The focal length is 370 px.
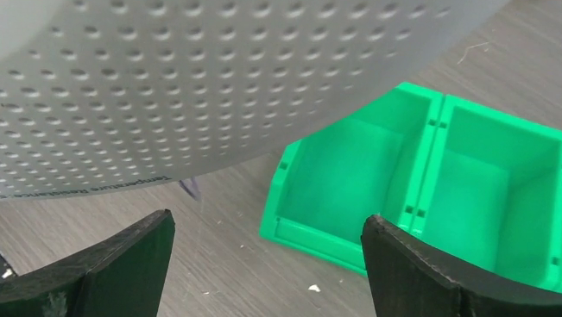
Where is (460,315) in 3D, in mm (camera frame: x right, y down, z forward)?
(36, 31, 73)

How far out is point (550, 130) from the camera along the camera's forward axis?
34.5 centimetres

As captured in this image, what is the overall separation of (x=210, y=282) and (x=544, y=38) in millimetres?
506

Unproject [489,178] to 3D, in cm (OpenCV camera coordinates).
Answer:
(22.6, 2.2, 40.6)

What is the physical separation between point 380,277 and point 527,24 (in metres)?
0.514

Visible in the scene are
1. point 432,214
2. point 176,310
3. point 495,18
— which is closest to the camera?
point 176,310

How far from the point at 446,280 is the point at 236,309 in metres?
0.305

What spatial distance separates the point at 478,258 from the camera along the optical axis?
1.223 feet

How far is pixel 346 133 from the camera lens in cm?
42.3

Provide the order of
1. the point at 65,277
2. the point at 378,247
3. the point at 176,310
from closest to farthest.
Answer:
the point at 65,277 → the point at 378,247 → the point at 176,310

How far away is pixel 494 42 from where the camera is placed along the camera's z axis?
1.583 ft

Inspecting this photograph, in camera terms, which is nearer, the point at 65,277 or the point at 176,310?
the point at 65,277

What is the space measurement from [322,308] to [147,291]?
26.8cm

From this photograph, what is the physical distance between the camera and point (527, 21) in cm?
49.7

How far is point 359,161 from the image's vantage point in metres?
0.411

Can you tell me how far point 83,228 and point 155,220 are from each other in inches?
11.60

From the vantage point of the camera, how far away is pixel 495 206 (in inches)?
15.52

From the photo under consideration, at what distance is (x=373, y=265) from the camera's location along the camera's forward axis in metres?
0.134

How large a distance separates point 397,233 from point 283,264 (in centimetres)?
26.5

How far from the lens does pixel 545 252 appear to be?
0.307 meters

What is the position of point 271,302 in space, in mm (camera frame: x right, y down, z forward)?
(-9, 140, 354)

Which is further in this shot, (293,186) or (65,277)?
(293,186)

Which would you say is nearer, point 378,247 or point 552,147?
point 378,247
